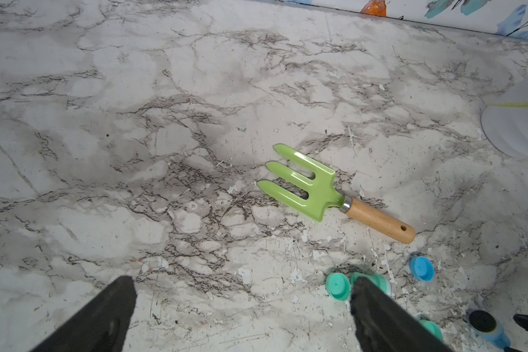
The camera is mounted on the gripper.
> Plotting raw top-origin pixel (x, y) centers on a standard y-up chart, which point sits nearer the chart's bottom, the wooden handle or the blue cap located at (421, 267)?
the wooden handle
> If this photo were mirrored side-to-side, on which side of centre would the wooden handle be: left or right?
left
